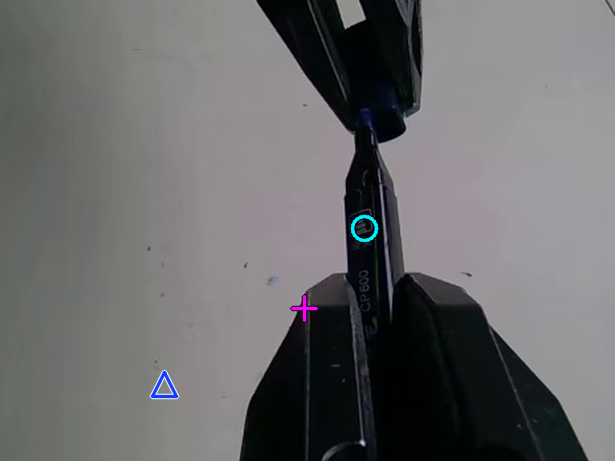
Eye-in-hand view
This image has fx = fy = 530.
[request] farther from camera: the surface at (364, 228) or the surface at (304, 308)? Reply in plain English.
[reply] The farther one is the surface at (364, 228).
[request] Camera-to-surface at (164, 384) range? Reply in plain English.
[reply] Maybe 19.4 centimeters.
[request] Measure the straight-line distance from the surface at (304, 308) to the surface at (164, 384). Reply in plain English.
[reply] Around 13.3 centimeters.
